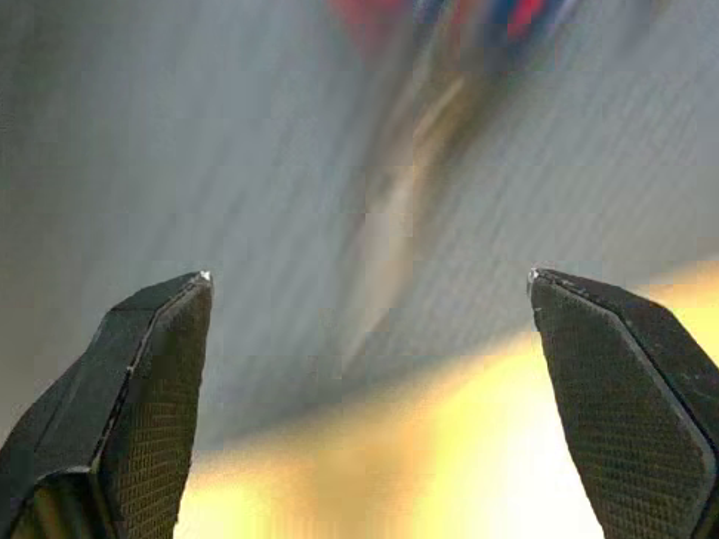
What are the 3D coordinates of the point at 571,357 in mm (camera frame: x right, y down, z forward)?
(33, 14, 95)

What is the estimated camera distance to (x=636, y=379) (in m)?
0.074

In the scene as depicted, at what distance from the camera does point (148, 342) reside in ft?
0.238

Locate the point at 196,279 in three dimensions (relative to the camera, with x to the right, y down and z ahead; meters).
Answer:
(-0.028, 0.002, 0.099)

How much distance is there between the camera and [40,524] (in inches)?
2.24

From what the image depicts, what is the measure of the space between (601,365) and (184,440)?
0.061 metres

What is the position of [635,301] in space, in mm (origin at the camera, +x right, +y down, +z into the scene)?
(39, 4, 86)

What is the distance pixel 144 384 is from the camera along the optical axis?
0.227ft

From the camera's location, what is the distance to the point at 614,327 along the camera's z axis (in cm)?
8.0

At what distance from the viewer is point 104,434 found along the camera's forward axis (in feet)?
0.201

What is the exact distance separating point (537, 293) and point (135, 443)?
0.073 meters

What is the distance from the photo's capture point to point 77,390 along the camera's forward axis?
67 mm

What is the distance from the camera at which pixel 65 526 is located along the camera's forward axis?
0.194 ft

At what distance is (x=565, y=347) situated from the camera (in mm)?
97

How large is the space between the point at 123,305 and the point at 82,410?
0.070 feet
